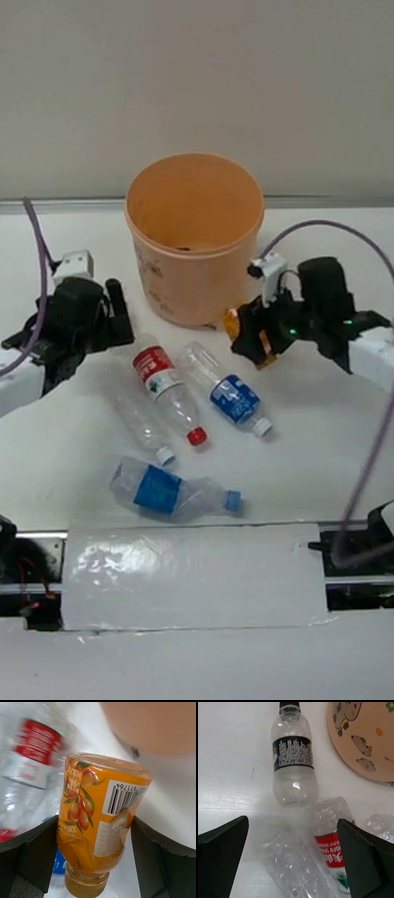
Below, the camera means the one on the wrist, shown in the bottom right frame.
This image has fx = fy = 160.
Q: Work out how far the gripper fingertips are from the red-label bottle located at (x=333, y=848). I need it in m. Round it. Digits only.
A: 0.09
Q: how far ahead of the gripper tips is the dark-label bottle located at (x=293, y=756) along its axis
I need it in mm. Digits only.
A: 94
